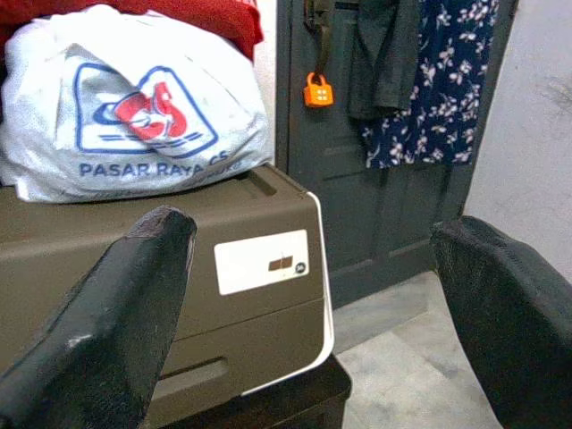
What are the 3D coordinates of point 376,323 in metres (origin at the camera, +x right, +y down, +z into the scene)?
(0.297, 0.361, 1.180)

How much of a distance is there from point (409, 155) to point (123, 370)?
109.2cm

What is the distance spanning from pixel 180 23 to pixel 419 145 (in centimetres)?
79.3

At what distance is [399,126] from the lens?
0.996 metres

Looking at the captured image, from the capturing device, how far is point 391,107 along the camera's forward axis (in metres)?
0.928

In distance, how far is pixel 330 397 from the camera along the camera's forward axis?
1.669 ft

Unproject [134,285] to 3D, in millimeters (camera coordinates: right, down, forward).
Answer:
(-27, 13, 64)

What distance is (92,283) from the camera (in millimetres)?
64

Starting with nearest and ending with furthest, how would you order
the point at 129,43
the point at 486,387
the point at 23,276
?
the point at 486,387, the point at 23,276, the point at 129,43

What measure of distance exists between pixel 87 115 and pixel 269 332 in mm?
316

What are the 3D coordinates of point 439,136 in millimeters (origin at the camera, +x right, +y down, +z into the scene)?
(455, -224, 1071)

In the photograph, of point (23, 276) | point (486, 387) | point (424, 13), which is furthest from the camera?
point (424, 13)

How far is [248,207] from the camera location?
1.263 feet

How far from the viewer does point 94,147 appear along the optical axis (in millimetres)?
403

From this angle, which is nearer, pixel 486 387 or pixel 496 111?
pixel 486 387

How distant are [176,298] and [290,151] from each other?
863mm

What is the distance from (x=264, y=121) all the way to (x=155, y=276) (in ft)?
1.498

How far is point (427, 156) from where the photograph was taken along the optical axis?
1.101 m

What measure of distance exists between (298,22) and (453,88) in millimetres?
496

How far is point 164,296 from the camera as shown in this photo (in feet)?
0.251

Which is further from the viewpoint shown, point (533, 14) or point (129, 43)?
point (533, 14)

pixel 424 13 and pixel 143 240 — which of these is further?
pixel 424 13

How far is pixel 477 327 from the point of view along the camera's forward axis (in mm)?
80
